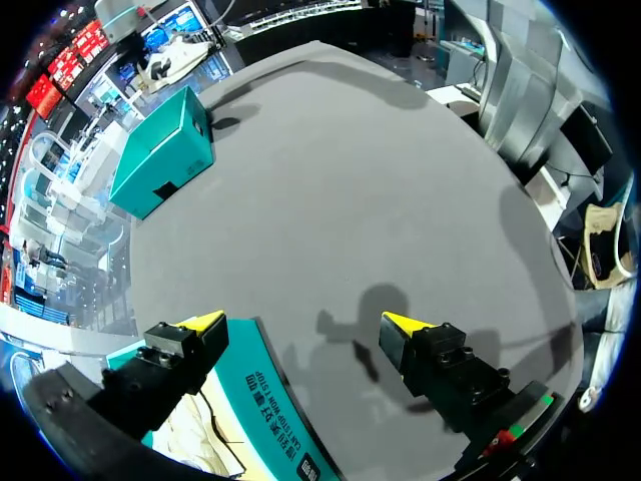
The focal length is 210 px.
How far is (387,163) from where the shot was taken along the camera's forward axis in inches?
14.51

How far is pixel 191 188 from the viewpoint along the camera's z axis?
46.5 cm

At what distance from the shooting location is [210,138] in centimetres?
52.8

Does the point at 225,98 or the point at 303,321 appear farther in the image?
the point at 225,98

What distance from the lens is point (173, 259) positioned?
1.321 feet

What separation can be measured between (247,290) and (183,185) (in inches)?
14.03

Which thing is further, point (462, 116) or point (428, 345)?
point (462, 116)

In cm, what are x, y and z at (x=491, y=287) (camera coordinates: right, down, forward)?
(29.2, 7.8, 25.2)

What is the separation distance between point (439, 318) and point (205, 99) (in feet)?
3.436

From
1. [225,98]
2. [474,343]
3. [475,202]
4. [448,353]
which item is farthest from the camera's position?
[225,98]

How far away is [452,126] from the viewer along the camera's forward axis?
37.0 cm

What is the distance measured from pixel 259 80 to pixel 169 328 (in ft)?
2.777

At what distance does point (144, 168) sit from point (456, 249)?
668 mm

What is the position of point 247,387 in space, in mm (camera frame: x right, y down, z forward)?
(-78, 174, 198)

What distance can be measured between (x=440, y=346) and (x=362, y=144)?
0.411 metres

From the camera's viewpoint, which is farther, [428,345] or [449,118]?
[449,118]

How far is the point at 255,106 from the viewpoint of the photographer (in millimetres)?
536

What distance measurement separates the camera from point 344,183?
1.221 ft

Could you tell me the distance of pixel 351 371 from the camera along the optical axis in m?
0.264

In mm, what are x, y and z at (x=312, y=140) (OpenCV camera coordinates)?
(-2, -215, 427)

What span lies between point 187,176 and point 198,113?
234 mm

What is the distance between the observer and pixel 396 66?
156.5cm

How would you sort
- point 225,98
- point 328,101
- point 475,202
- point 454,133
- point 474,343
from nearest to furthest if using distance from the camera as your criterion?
point 474,343
point 475,202
point 454,133
point 328,101
point 225,98
